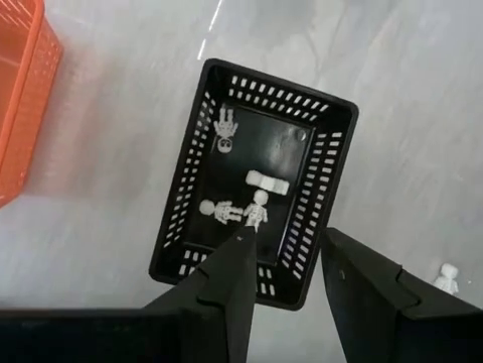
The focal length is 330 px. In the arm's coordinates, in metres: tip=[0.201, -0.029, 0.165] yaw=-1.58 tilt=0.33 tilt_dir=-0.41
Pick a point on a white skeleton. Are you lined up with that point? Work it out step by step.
White skeleton: at (227, 213)
Spot straight below the gripper: (247, 199)
Offset right in the image ≈ -0.017 m
Offset up in the image ≈ -0.011 m
Image right, in the arm's axes = (cos(yaw), sin(yaw)) = (cos(-1.58), sin(-1.58)) = (-0.009, -1.000)
Image up, in the arm's axes = (-sin(yaw), cos(yaw)) = (1.000, -0.009)
Move = offset right × image right + offset up × image up = -0.017 × (-0.009, -1.000) + (-0.011) × (1.000, -0.009) = (-0.011, 0.017) m
New position = tip + move = (0.201, -0.029) + (-0.011, 0.017) = (0.190, -0.012) m
Length of the move = √((-0.011)² + 0.017²) = 0.02025 m
Lined up (within 0.02 m)? 0.02025 ≥ 0.02, so no
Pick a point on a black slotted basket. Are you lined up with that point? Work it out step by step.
Black slotted basket: at (279, 107)
Spot straight below the gripper: (247, 199)
Offset right in the image ≈ 0.024 m
Offset up in the image ≈ 0.074 m
Image right, in the arm's axes = (cos(yaw), sin(yaw)) = (cos(-1.58), sin(-1.58)) = (-0.009, -1.000)
Image up, in the arm's axes = (-sin(yaw), cos(yaw)) = (1.000, -0.009)
Move = offset right × image right + offset up × image up = 0.024 × (-0.009, -1.000) + 0.074 × (1.000, -0.009) = (0.074, -0.025) m
New position = tip + move = (0.201, -0.029) + (0.074, -0.025) = (0.275, -0.054) m
Length of the move = √(0.074² + (-0.025)²) = 0.078 m
Lined up (within 0.02 m)? 0.078 ≥ 0.02, so no
